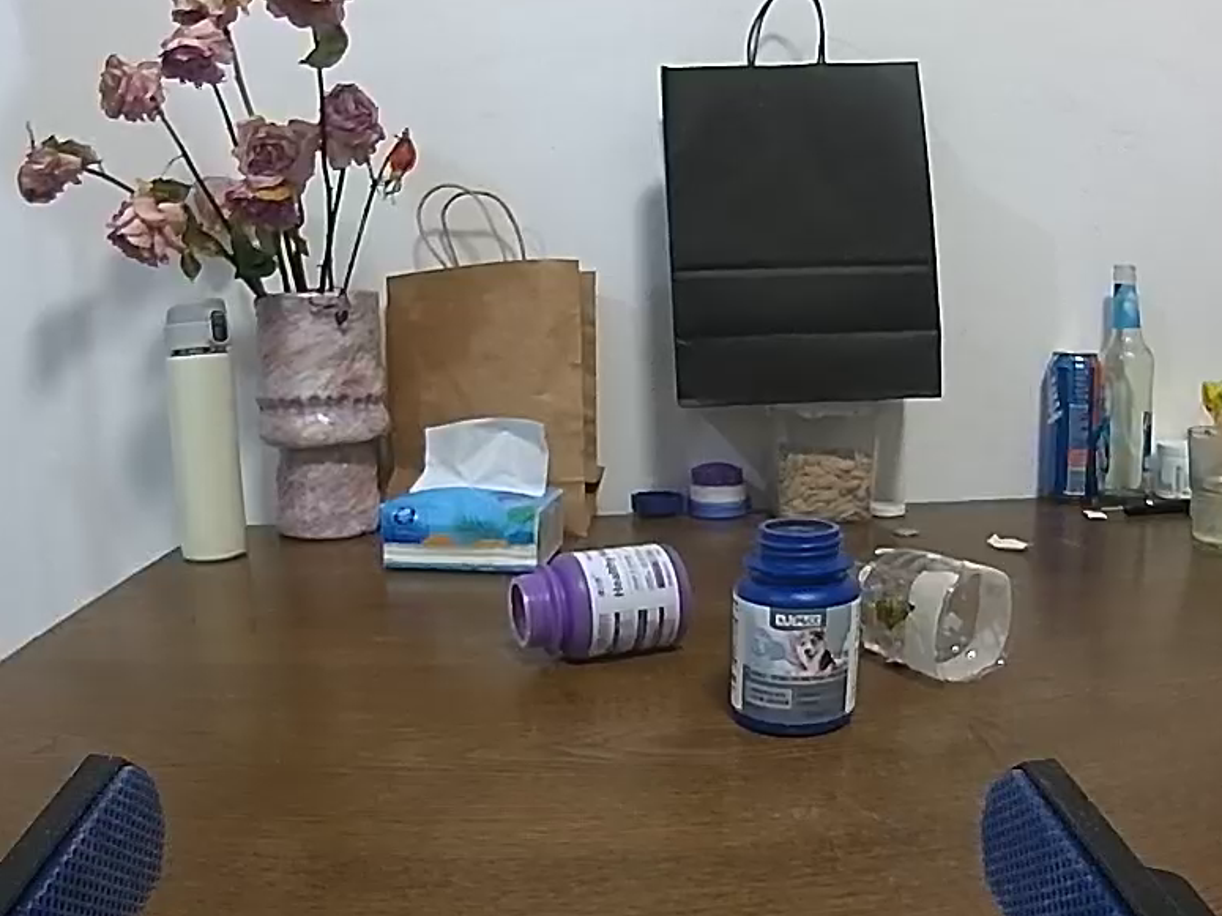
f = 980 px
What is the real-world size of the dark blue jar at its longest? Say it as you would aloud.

Four inches.

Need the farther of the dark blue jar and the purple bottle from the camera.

The purple bottle.

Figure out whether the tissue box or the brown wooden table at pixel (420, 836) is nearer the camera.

The brown wooden table.

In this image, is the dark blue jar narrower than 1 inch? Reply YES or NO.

NO.

